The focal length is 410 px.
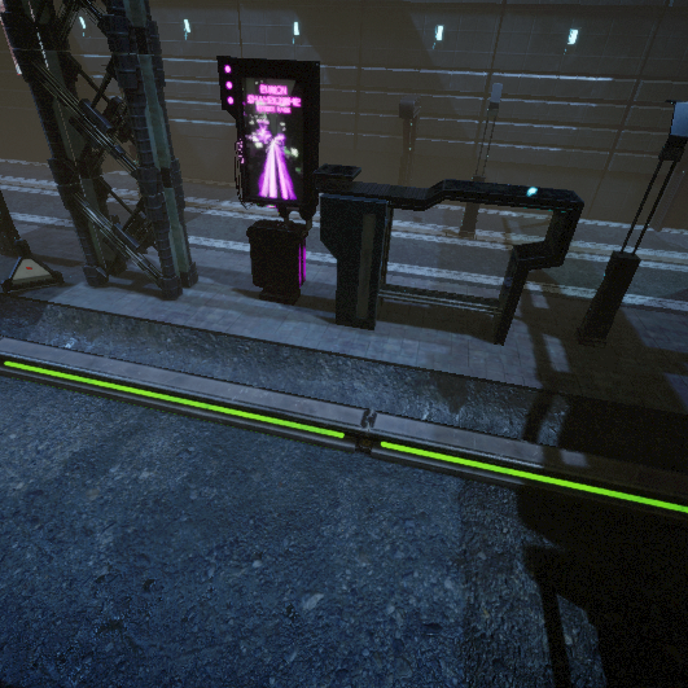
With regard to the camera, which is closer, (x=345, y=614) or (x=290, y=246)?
(x=345, y=614)

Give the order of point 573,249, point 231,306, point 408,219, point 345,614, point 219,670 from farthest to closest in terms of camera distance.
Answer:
point 408,219 → point 573,249 → point 231,306 → point 345,614 → point 219,670

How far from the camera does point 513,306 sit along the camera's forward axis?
407 inches

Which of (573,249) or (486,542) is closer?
(486,542)

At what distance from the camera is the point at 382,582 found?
22.8ft

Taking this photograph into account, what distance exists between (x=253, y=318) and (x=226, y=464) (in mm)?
4309

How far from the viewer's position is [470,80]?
1860 cm

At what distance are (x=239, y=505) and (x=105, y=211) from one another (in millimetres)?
9779

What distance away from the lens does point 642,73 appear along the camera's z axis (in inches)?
683

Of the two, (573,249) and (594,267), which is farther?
(573,249)

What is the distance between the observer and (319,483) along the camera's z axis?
846 centimetres

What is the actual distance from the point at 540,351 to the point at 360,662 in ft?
26.6

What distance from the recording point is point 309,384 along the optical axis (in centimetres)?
1044

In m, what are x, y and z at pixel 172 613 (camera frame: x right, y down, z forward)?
(-2.63, 4.12, 6.40)

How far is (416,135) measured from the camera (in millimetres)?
19931

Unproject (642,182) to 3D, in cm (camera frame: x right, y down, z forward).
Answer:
(1389, -758, 1943)

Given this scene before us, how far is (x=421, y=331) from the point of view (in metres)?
11.4

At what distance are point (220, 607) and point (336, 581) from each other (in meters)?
1.84

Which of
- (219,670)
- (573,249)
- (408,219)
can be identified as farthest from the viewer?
(408,219)

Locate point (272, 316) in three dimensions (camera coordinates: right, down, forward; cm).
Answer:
(-202, -78, 1166)

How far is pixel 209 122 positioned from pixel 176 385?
18.5m

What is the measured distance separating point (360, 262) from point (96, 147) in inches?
281

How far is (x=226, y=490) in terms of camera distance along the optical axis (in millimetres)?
8227
